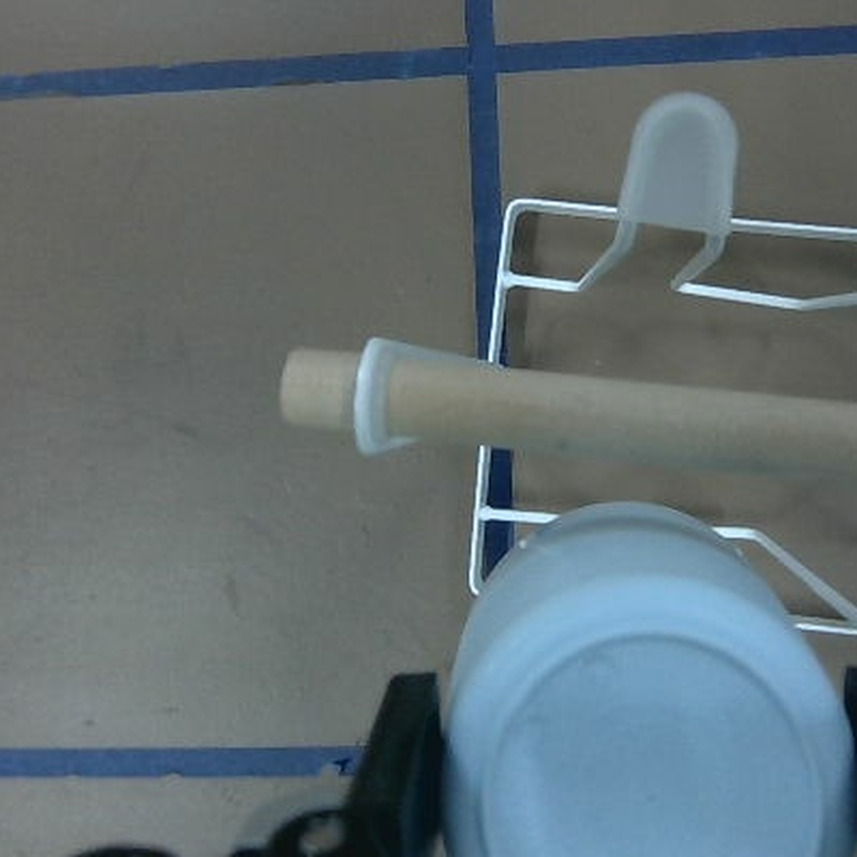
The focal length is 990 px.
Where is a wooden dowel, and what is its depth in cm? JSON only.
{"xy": [716, 429], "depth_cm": 16.4}
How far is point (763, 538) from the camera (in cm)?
32.8
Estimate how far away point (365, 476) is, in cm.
33.9
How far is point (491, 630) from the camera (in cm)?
15.1
